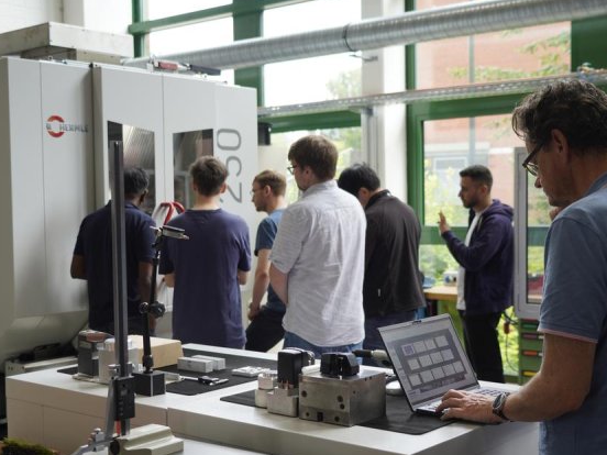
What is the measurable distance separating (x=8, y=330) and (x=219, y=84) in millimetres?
1562

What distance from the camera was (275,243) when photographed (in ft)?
9.53

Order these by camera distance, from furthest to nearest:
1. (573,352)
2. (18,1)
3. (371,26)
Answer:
(18,1), (371,26), (573,352)

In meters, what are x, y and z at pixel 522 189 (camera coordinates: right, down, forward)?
(1.18, -0.20, 4.38)

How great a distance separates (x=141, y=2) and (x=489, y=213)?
4.92 meters

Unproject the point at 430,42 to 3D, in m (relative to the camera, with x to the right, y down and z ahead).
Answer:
(0.91, -1.33, 5.84)

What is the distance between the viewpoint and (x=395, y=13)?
581 centimetres

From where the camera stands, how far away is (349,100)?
5494 millimetres

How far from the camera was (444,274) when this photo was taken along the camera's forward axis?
5680mm

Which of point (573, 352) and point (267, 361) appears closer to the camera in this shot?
point (573, 352)

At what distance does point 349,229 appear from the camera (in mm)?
2946

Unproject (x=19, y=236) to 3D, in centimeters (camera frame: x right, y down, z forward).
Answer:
(-113, 4, 324)

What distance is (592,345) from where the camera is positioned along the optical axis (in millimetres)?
1379

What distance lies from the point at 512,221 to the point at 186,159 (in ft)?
5.79

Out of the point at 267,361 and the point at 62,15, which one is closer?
the point at 267,361

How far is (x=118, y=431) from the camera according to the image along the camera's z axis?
1.80 m

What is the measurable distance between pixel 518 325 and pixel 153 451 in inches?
133

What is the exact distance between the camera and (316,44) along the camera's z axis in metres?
5.52

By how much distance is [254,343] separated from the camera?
3.84 m

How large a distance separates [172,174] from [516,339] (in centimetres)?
291

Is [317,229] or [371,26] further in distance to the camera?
[371,26]

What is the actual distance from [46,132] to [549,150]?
7.81 ft

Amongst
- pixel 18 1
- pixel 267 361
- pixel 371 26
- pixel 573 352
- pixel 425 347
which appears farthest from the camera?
pixel 18 1
